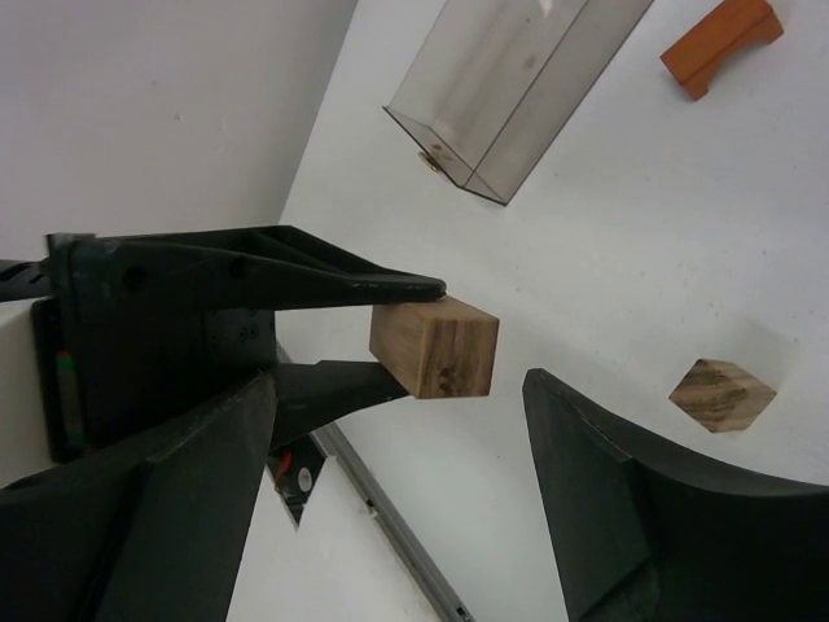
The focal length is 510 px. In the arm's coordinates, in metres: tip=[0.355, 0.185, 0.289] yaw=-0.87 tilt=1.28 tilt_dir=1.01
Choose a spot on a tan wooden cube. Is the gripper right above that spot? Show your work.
Tan wooden cube: pixel (435, 346)
Going straight down, the gripper lands at: (707, 417)
Gap right in the image ~ -0.009 m
Gap up in the image ~ 0.016 m
Image right, in the arm's axes = (cos(yaw), sin(yaw)) = (cos(-0.87), sin(-0.87)) = (0.645, -0.764)
Image up, in the arm's axes = (-sin(yaw), cos(yaw)) = (0.764, 0.645)
Move = gap right * image right + gap up * image up = -0.009 * (0.645, -0.764) + 0.016 * (0.764, 0.645) = (0.006, 0.017) m
Goal = tip + move = (0.355, 0.185) + (0.006, 0.017) = (0.361, 0.202) m
Length of the move = sqrt(0.006**2 + 0.017**2) = 0.018 m
Lined up (within 0.02 m)? 0.018 < 0.02, so yes
